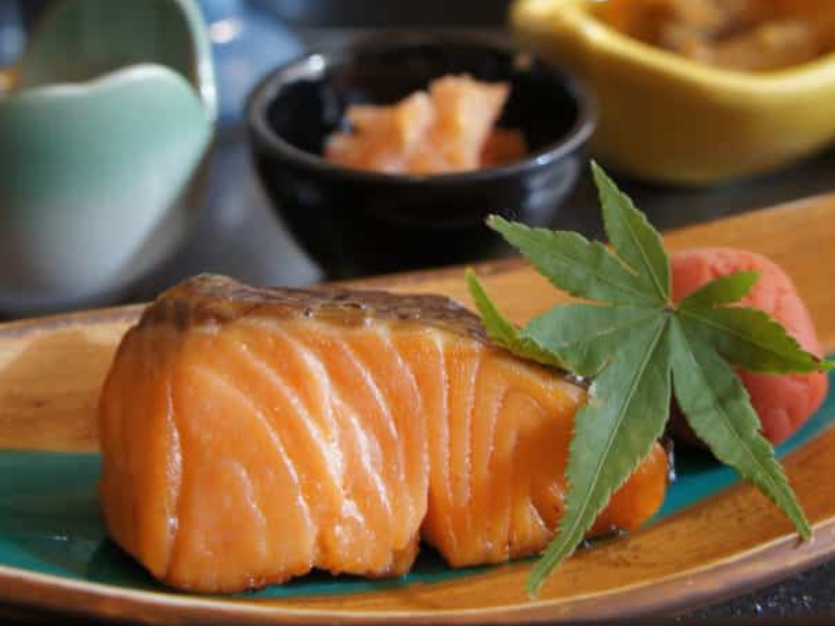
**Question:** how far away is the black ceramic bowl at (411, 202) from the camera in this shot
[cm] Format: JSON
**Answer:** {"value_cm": 39.9}

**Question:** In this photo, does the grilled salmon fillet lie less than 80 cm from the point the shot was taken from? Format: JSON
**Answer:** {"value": true}

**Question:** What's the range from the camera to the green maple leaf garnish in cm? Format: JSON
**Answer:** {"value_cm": 34.6}

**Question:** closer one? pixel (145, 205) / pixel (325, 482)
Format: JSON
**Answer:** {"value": "pixel (325, 482)"}

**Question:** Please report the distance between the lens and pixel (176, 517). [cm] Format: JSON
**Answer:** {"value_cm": 33.0}

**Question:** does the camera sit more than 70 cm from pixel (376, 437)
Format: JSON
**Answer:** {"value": false}

